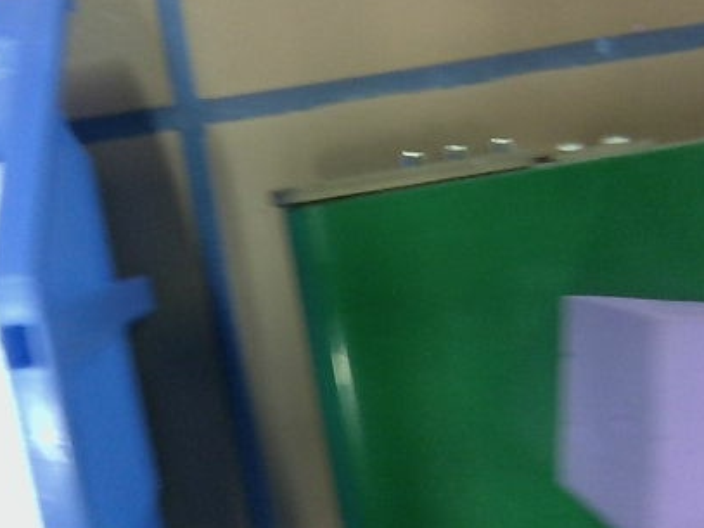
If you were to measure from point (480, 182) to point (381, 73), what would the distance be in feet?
0.270

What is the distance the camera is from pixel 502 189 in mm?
264

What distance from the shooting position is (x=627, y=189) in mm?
267

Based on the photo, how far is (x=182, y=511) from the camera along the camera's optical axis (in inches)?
12.89

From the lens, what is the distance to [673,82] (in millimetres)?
328

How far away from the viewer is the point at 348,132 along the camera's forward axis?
12.71 inches

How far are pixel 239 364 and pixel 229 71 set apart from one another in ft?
0.389

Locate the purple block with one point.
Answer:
(696,428)

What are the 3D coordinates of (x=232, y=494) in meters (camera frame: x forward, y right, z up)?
(0.330, -0.050, -0.096)

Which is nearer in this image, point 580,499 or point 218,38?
point 580,499

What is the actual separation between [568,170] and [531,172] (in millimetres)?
11

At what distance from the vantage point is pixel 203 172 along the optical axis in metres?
0.320

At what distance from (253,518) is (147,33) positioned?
203mm

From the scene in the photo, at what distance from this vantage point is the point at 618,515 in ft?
0.875

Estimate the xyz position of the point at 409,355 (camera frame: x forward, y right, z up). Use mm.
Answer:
(268, 19, -30)

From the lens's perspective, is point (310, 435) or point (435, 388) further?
point (310, 435)

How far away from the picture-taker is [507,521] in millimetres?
271
